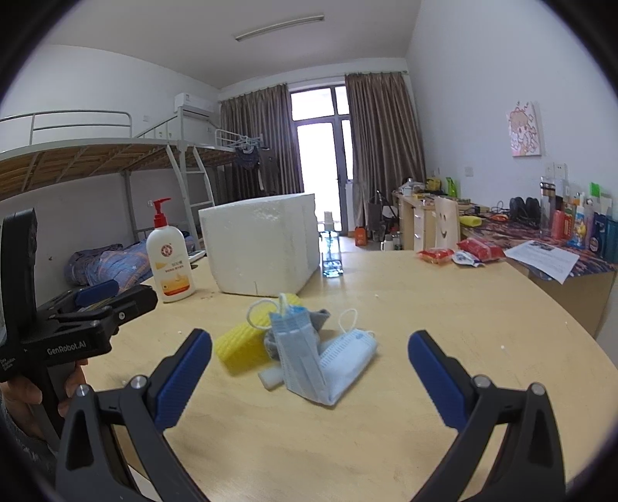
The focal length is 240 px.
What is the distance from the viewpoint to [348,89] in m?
2.968

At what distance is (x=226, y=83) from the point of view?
3.223 metres

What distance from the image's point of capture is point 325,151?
11.716 ft

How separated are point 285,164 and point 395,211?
6.247 feet

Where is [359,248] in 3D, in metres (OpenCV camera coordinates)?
(0.688, -0.207, 3.235)

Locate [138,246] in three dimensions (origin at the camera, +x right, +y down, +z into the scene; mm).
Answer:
(-1237, -119, 1379)

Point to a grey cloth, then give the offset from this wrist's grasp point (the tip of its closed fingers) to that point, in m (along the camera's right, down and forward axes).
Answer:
[322,316], offset (0.014, 0.025, 0.139)

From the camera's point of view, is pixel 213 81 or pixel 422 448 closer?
pixel 422 448

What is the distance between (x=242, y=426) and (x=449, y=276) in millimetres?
423

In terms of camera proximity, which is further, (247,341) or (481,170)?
(481,170)

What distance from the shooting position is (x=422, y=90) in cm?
233.7

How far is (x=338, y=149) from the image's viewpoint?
3.487 meters

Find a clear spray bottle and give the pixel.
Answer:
(332,247)

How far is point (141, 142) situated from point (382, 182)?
316.2 cm

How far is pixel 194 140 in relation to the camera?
3080mm

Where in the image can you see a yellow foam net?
(241,345)

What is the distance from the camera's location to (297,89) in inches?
126.55

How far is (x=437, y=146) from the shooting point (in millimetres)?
2346

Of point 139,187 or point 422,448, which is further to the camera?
point 139,187

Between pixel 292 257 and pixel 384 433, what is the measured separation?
11.05 inches

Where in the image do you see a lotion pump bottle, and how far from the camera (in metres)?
(170, 264), 0.390 metres

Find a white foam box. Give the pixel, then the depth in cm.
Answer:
(258, 249), 37.2 cm
